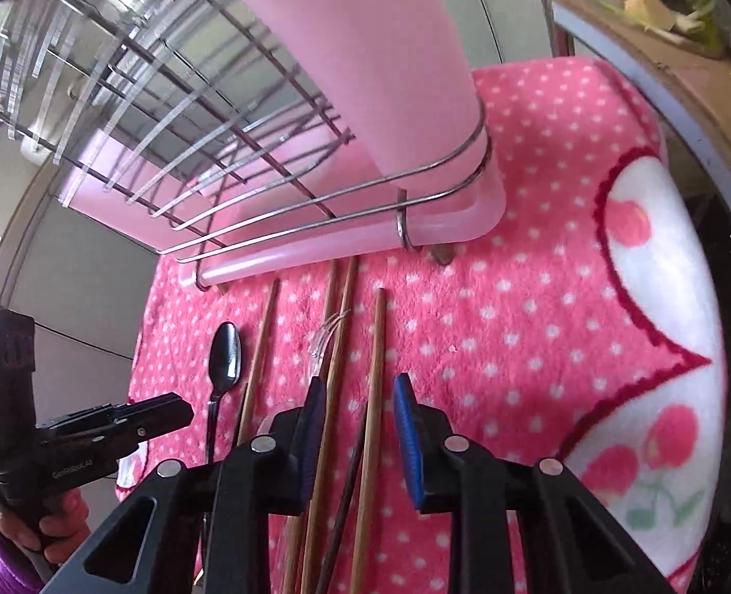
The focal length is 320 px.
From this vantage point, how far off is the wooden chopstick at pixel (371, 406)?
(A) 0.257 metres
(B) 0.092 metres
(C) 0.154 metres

(C) 0.154 metres

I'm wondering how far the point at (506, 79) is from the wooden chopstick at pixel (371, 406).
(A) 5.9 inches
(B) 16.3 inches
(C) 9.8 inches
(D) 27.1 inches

(C) 9.8 inches

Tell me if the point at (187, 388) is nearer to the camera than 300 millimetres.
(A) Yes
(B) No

(A) Yes

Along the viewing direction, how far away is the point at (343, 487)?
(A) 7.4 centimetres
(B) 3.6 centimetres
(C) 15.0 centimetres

(C) 15.0 centimetres

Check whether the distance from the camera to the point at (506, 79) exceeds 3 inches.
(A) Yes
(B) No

(A) Yes

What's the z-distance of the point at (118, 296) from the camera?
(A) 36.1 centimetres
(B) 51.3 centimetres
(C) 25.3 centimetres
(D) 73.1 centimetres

(D) 73.1 centimetres

